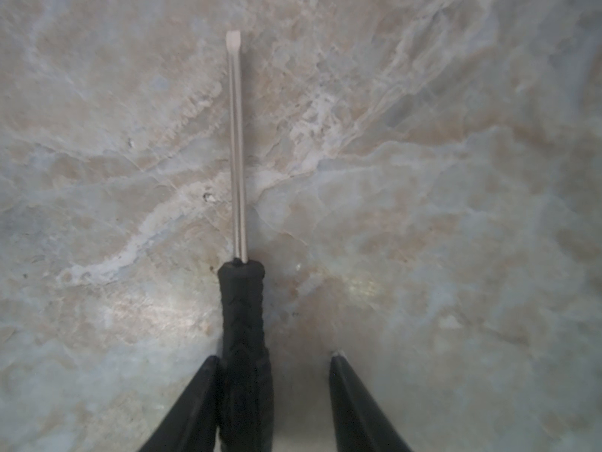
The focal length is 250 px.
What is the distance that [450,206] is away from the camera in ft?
0.310

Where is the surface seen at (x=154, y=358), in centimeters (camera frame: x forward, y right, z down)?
(9.5, -5.7, 4.8)

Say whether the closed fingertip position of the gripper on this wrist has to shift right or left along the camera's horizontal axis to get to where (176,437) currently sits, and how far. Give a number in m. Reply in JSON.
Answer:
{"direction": "left", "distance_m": 0.021}

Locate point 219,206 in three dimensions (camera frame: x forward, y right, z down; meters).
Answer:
(0.091, -0.030, -0.007)

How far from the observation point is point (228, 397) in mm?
83

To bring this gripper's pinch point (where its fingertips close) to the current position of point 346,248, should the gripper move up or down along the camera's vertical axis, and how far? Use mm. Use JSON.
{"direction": "up", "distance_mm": 42}

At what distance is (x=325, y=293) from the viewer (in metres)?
0.096

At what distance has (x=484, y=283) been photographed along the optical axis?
0.098 m

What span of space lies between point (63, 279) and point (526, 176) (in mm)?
173

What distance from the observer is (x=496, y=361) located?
0.101 metres

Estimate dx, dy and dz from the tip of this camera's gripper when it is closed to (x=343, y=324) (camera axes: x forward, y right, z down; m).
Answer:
(0.003, 0.024, -0.015)

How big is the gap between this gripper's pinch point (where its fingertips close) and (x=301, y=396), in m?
0.016

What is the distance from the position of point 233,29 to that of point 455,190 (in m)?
0.094

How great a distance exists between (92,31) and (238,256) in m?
0.090

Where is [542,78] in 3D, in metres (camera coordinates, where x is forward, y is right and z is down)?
(0.092, 0.081, -0.047)

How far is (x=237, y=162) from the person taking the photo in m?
0.089

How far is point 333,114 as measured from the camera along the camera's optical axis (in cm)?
8.9

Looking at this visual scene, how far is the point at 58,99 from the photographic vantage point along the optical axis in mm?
84

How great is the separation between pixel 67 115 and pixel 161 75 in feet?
0.122

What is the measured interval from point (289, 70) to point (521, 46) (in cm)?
7.8

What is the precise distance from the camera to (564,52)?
9.1 cm

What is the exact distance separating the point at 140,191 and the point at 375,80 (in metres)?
0.091
